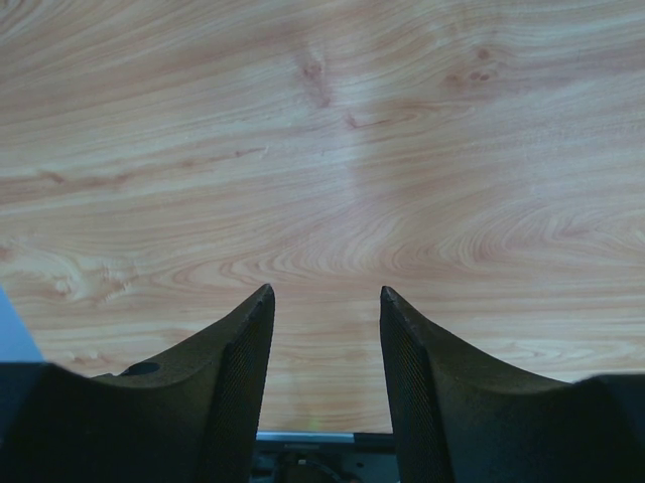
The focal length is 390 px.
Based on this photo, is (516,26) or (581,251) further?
(581,251)

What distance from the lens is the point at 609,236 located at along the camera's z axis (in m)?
0.23

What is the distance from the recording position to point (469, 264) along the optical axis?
0.25m

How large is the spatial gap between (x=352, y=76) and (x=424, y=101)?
4.3cm

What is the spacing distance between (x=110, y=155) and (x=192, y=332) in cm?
15.2

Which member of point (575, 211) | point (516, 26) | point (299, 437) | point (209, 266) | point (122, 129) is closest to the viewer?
point (516, 26)

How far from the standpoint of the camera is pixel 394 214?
0.822 feet

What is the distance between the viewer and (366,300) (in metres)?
0.28

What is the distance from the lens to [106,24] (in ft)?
0.77

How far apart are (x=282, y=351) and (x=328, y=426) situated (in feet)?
0.28

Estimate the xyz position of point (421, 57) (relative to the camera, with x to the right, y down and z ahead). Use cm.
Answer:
(5.0, -10.0, 21.0)

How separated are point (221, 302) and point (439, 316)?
0.17 metres

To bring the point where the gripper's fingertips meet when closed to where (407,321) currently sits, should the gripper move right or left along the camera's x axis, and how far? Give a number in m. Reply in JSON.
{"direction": "right", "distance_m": 0.022}

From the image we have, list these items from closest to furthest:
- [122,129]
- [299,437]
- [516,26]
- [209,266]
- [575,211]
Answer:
1. [516,26]
2. [575,211]
3. [122,129]
4. [209,266]
5. [299,437]

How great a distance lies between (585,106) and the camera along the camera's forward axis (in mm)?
204

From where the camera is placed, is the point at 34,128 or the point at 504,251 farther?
the point at 34,128

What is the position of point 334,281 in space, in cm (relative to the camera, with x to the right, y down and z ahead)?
(0.3, 2.6, 28.0)

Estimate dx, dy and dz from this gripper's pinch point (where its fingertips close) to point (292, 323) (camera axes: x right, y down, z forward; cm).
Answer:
(-2.7, 4.1, 15.4)

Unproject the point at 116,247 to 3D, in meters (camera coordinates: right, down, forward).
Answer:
(-0.167, 0.002, 0.306)

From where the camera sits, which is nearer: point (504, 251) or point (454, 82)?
point (454, 82)

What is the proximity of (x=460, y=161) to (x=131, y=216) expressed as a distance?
0.767 feet

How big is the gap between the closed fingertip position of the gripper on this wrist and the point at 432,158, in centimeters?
12.5

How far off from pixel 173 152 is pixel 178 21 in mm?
79

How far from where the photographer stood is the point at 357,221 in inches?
10.14

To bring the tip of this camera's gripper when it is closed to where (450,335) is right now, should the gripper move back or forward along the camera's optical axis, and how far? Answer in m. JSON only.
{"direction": "back", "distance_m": 0.052}

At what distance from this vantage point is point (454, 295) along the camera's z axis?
10.47 inches

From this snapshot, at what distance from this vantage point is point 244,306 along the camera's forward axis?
12.1cm
